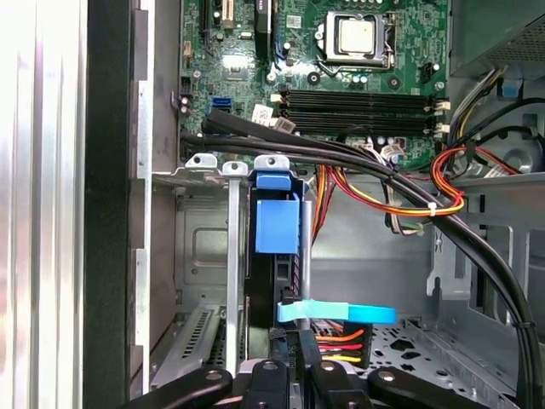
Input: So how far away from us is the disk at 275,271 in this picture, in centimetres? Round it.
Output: ~17 cm
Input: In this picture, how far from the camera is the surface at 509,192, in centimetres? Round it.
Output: ~23 cm
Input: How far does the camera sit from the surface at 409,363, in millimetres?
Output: ~248 mm
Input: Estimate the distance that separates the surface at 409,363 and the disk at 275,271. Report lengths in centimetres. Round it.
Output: ~15 cm
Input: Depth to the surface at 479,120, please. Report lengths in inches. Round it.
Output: ~13 in
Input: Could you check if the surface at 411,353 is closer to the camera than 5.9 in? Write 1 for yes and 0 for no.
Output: 0
